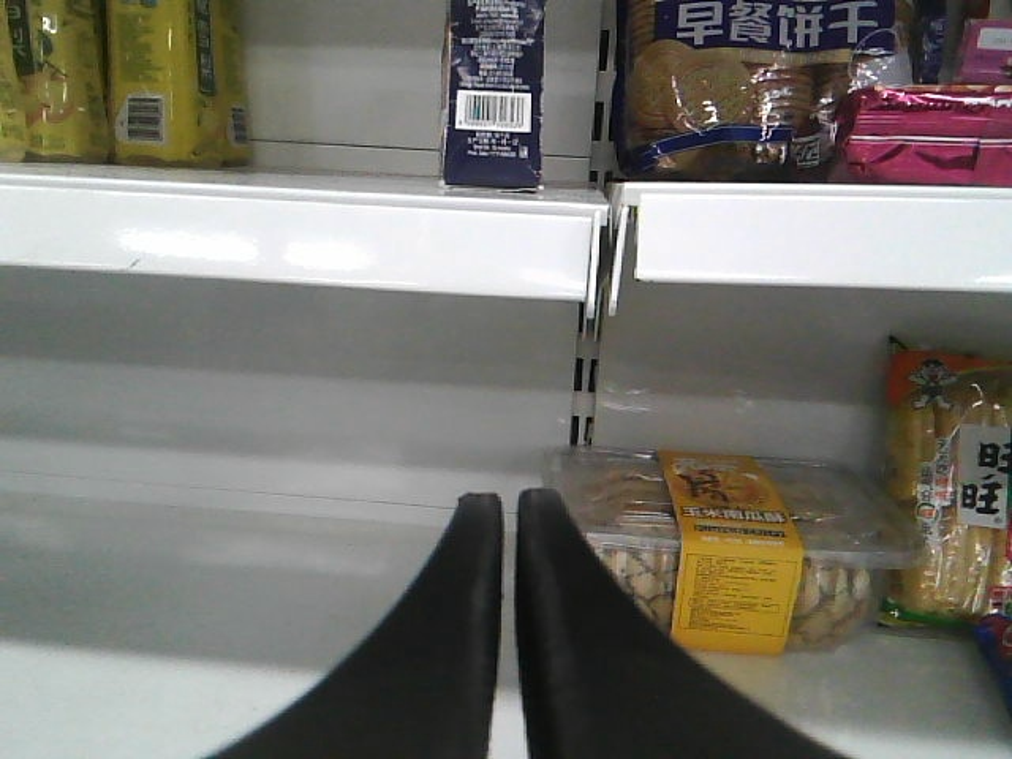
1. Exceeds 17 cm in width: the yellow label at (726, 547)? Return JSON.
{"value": false}
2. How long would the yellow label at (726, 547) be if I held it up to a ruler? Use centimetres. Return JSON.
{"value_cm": 14.5}
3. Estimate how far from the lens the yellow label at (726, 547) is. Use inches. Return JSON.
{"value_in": 18.6}
